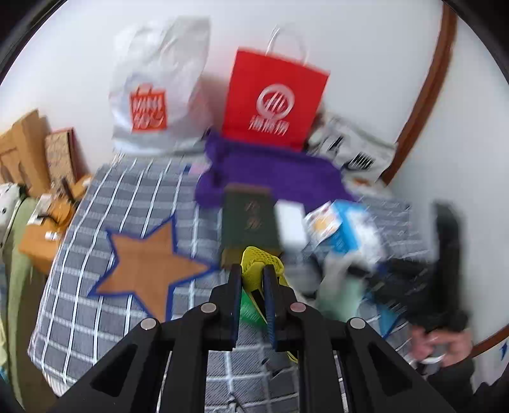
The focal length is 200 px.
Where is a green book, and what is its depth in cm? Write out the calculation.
Pixel: (248, 207)
Endpoints: (222, 226), (276, 226)
Size in the image = 276 - 222 = 54 px
Physical size ≈ 7.8 cm
Depth = focal length · physical size / size in the image = 200 · 7.8 / 54 = 28.9 cm
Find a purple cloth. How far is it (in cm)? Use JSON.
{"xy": [296, 177], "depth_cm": 47.7}
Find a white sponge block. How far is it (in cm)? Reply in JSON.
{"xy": [292, 233], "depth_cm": 32.0}
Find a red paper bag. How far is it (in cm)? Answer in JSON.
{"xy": [274, 95], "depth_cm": 38.8}
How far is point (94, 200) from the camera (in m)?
0.288
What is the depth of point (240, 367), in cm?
19.9
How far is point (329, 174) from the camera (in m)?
0.500
